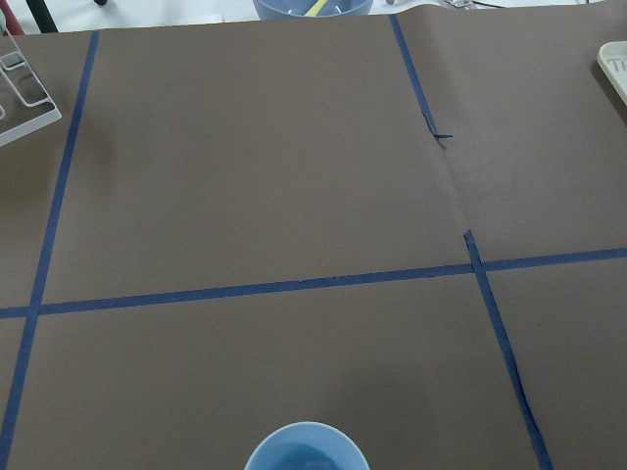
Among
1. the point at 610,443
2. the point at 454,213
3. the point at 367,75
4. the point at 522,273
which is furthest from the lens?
the point at 367,75

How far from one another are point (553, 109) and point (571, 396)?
336 millimetres

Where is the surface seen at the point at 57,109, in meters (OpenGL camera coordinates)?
(-0.286, 0.143, -0.506)

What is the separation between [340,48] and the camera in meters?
0.585

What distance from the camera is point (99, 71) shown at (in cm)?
55.4

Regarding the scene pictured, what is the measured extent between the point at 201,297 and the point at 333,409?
0.491 feet

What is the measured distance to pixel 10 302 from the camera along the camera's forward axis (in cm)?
40.0

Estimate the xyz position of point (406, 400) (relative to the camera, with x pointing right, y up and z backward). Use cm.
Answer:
(7.3, -13.0, -36.2)

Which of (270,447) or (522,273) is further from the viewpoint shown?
(522,273)

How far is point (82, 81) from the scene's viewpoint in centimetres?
54.6

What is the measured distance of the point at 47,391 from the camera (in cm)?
36.1

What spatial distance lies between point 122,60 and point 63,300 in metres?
0.322

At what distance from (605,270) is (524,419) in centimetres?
17.1

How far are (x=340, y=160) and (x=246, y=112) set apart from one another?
12.7cm

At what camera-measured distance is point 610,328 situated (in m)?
0.396

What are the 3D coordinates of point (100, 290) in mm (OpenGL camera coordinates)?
(-191, -47, -408)

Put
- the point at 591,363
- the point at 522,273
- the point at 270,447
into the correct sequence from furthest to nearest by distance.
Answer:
1. the point at 522,273
2. the point at 591,363
3. the point at 270,447

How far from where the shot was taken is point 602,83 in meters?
0.561

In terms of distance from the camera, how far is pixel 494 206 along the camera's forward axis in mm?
463

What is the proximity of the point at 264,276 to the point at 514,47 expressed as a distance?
45.5cm

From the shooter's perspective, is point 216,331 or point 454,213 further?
point 454,213

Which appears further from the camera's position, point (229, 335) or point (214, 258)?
point (214, 258)

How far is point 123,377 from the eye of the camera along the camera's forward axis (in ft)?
1.209
